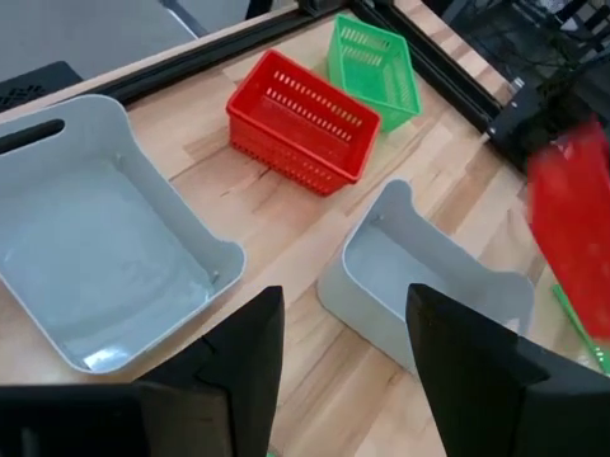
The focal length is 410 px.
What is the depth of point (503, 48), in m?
2.545
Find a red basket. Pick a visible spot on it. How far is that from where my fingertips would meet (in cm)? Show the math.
Where the fingertips would meet: at (345, 305), depth ≈ 11.0 cm
Red basket: at (301, 127), depth ≈ 50.3 cm
Ahead = object depth - fingertip depth = 50.3 - 11.0 = 39.3 cm
Right of the fingertips ≈ -1.7 cm
Down from the fingertips ≈ -14.8 cm
Total distance = √(ahead² + right² + down²) = √(39.3² + (-1.7)² + (-14.8)²) = 42.0 cm
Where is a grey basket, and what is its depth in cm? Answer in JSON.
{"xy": [113, 265], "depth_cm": 35.2}
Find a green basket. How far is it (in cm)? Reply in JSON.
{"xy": [370, 59], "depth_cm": 61.0}
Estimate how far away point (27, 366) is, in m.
0.299
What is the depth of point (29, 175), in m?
0.340
